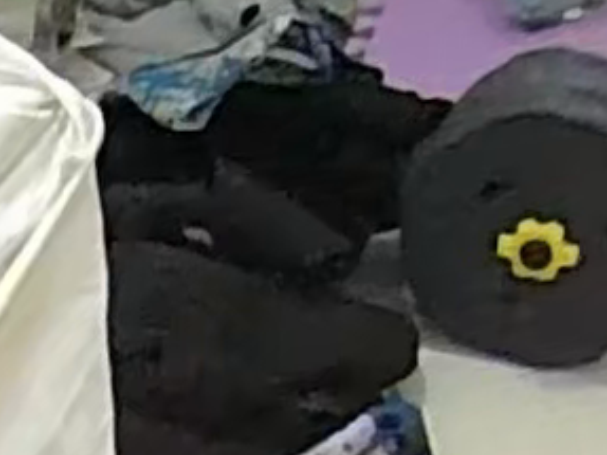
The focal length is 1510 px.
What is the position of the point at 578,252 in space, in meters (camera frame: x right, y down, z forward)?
(0.197, 0.020, 1.151)

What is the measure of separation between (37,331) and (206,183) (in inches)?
22.59

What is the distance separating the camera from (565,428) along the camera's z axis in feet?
4.001

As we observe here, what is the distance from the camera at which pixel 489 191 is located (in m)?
1.189

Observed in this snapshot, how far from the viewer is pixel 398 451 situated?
1.062 metres

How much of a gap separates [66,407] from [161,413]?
430 mm

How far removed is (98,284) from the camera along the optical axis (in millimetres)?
578

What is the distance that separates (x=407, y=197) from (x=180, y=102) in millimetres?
220

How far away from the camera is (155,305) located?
3.296ft

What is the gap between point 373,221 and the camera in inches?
48.03

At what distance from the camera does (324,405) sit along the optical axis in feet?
3.479

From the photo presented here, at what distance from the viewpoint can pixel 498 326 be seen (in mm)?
1218

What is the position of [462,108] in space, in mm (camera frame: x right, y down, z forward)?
(120, -90, 1214)

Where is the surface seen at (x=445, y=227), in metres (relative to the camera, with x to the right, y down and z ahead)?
(0.109, 0.001, 1.219)

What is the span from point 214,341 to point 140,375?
0.229 ft

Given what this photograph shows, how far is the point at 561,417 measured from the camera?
1.218 m
